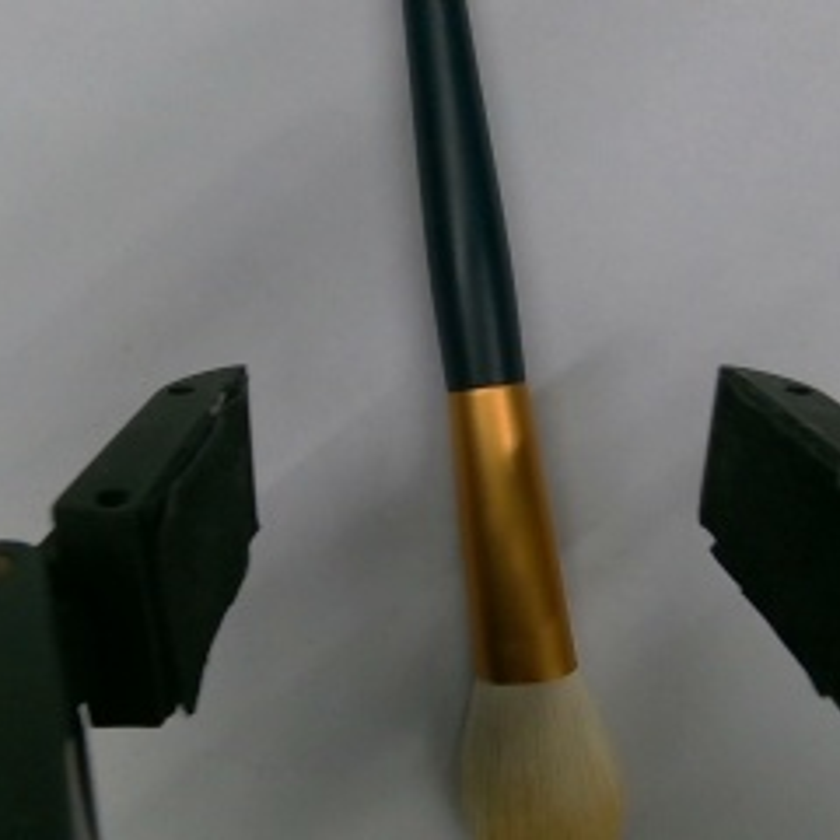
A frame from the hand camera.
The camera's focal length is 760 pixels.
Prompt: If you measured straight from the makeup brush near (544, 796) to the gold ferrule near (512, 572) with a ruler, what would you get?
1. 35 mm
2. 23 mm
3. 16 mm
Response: 1.

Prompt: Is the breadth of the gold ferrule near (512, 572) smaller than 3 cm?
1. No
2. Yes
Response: 2.

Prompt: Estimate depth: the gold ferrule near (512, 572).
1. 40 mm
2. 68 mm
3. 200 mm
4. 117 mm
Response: 4.

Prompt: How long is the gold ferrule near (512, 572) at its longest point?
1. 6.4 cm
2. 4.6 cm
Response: 2.

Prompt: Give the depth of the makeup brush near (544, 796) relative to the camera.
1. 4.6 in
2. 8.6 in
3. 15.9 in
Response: 1.

